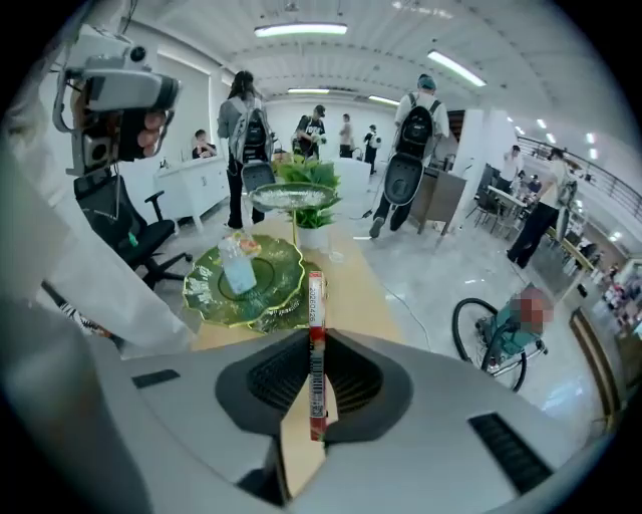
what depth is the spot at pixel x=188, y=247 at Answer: Maybe 135.9 centimeters.
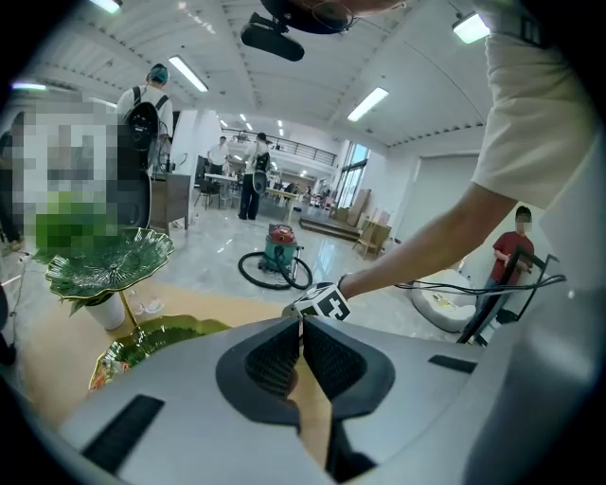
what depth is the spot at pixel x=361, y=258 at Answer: Maybe 243.0 centimeters.
